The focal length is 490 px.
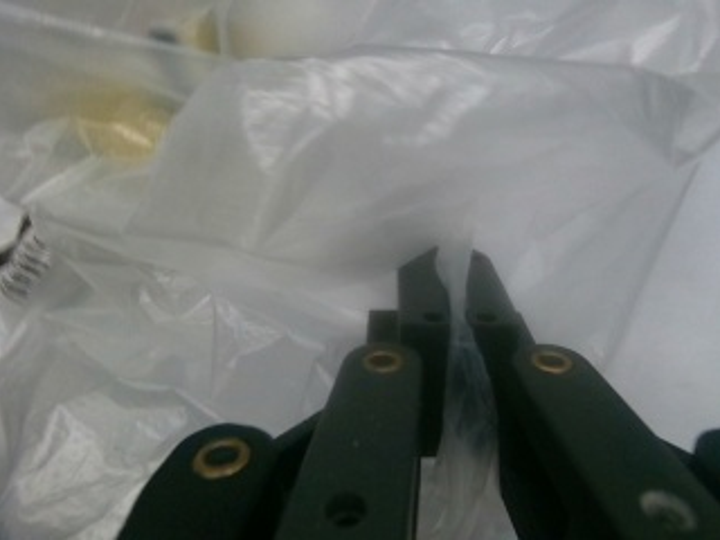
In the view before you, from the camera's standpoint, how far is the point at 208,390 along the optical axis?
0.154 meters

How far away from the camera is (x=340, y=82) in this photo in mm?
177

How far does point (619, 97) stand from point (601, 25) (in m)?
0.043

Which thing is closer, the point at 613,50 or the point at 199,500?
the point at 199,500

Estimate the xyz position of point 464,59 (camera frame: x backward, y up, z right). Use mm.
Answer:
(-177, 78, 39)

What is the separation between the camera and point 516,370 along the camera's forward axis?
69 millimetres

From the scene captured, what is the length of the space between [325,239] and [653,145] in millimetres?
128

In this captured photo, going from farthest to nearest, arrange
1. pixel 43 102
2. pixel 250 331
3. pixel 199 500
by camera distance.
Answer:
pixel 43 102, pixel 250 331, pixel 199 500

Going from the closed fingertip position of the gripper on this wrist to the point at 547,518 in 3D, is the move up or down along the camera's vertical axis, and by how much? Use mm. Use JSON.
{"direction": "down", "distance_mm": 26}

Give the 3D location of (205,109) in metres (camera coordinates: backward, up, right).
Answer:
(-0.182, 0.058, -0.055)

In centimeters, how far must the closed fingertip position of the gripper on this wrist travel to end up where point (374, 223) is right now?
6.4

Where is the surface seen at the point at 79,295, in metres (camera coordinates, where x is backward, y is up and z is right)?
(-0.180, -0.009, -0.098)

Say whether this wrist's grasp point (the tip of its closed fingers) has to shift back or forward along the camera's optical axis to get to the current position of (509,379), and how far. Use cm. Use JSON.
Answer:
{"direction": "back", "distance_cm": 4.1}

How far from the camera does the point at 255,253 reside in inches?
6.87

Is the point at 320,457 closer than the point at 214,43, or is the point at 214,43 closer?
the point at 320,457

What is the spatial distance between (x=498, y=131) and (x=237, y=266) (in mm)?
104

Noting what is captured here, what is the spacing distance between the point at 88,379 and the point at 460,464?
0.134 m

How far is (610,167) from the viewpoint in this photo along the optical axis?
173 mm

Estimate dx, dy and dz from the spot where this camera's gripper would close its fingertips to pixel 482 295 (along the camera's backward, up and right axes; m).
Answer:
(0.022, 0.002, 0.005)

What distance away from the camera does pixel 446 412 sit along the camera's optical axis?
0.083 meters

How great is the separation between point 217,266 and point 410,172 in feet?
0.245

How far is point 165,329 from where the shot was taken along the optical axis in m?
0.171

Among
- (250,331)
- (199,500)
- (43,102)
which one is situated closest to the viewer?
(199,500)

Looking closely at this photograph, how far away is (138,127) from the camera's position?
20.1 centimetres

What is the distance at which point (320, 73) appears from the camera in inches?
7.04

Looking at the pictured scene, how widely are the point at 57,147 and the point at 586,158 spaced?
0.206 meters
